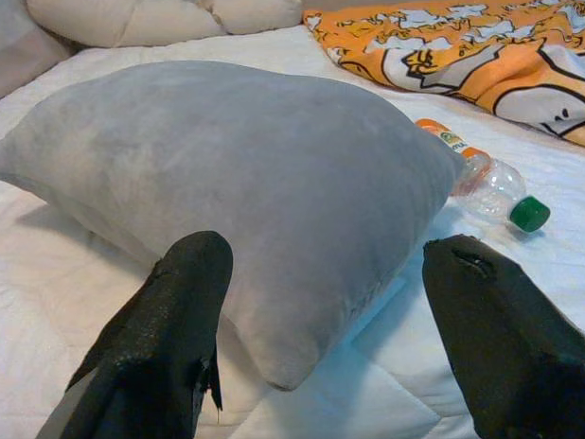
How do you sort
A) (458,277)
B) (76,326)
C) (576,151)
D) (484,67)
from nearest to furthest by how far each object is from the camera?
(458,277) → (76,326) → (576,151) → (484,67)

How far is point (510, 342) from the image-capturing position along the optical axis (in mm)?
64

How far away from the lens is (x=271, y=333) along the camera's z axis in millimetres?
193

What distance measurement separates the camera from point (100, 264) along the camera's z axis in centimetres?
38.7

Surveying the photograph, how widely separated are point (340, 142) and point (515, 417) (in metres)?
0.215

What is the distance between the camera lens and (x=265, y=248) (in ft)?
0.709

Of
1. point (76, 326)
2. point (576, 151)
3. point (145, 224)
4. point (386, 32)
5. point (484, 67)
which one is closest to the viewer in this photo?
point (145, 224)

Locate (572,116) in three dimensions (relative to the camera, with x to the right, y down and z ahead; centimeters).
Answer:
(35.6, -13.1, 49.7)

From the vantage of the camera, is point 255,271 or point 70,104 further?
point 70,104

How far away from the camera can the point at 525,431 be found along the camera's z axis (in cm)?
6.2

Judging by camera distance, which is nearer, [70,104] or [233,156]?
[233,156]

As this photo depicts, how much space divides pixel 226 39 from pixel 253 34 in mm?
81

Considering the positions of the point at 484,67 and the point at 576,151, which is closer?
the point at 576,151

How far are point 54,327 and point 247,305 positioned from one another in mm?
224

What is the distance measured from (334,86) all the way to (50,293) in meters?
0.313

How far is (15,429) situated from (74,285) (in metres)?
0.123

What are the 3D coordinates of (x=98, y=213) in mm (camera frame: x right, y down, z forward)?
(-150, -4, 304)

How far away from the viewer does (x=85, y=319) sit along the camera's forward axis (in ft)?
1.101

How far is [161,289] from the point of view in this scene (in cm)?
7.3

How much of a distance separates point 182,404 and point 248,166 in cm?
19.0

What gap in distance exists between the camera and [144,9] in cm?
108.4

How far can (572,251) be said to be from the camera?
1.182ft

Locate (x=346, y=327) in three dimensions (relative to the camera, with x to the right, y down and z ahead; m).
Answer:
(0.031, 0.062, 0.224)
